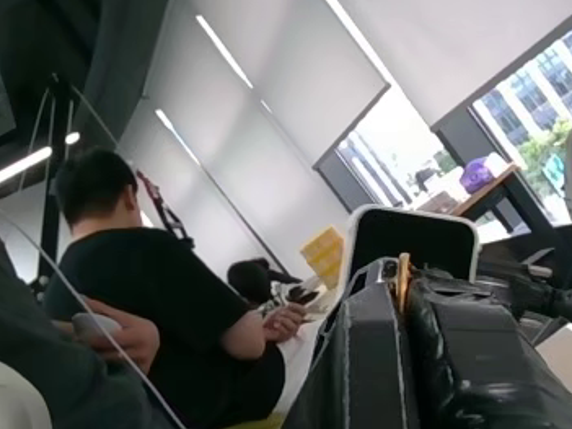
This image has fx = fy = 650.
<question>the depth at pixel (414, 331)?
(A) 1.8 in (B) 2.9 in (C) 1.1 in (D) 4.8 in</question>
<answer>B</answer>
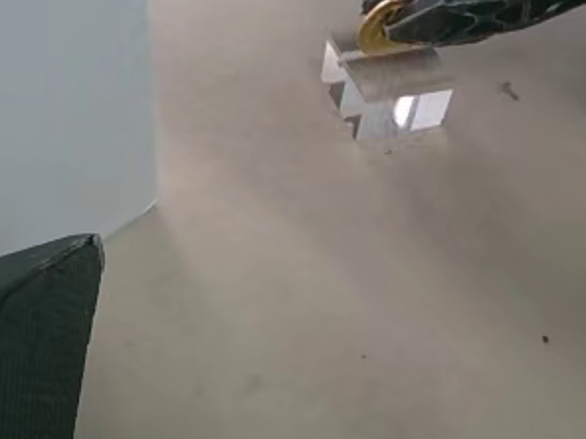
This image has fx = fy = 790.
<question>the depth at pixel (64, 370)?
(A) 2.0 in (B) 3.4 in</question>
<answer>B</answer>
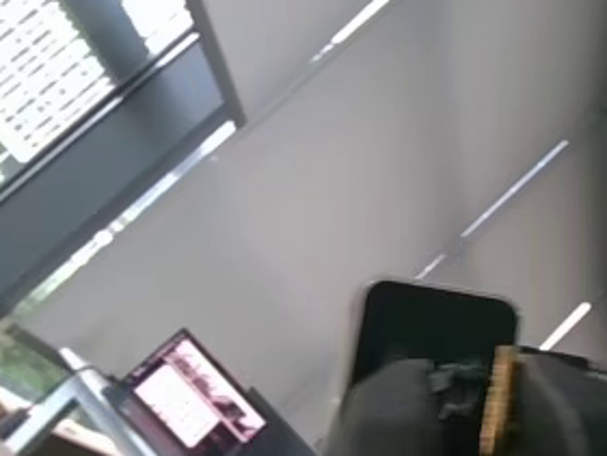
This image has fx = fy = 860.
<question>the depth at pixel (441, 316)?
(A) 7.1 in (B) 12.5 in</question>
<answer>A</answer>
